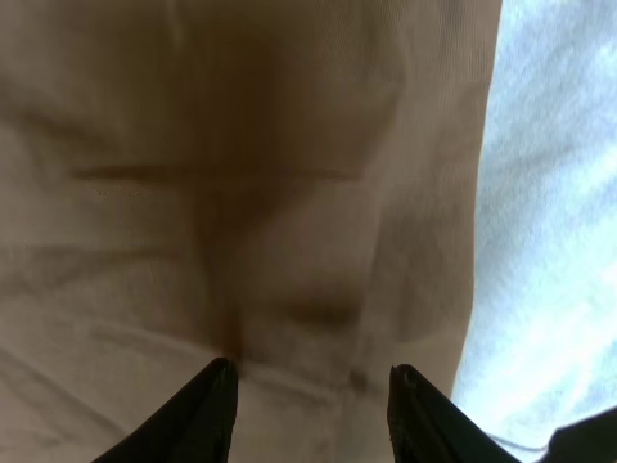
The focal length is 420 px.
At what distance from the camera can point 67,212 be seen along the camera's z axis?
10.2 centimetres

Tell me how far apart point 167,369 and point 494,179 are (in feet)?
0.335

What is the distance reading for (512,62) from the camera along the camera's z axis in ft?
0.345

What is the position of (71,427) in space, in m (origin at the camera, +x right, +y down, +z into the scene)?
(-0.068, 0.056, 0.120)

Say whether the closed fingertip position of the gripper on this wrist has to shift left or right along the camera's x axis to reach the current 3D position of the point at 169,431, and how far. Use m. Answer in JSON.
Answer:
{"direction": "left", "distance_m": 0.021}

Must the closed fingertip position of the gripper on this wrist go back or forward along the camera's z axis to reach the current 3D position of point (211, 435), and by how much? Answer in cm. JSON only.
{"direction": "back", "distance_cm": 1.9}

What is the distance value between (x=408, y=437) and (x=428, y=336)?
1.78 inches

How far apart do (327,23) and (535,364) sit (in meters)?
0.115

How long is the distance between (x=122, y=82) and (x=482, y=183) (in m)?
0.091

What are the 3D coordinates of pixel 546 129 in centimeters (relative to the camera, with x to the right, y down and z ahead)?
(6.3, -2.7, 10.8)

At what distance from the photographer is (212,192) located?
101 mm

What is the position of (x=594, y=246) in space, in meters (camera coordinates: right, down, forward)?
(0.079, 0.004, 0.113)

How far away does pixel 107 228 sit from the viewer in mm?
103

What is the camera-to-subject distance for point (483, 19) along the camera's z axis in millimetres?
98

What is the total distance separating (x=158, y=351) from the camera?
11.3cm

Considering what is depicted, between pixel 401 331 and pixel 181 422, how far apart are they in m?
0.070

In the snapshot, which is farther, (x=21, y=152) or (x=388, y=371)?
(x=388, y=371)

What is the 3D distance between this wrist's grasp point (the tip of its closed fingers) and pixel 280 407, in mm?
31

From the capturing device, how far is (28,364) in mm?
113

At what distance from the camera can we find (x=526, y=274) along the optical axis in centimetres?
11.6

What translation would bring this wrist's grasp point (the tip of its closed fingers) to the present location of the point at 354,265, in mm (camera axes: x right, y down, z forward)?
(11, -25, 13)

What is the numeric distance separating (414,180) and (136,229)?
0.229ft

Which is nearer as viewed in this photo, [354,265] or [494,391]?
[354,265]

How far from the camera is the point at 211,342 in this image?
11.2cm

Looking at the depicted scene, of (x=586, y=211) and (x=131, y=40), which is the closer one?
(x=131, y=40)
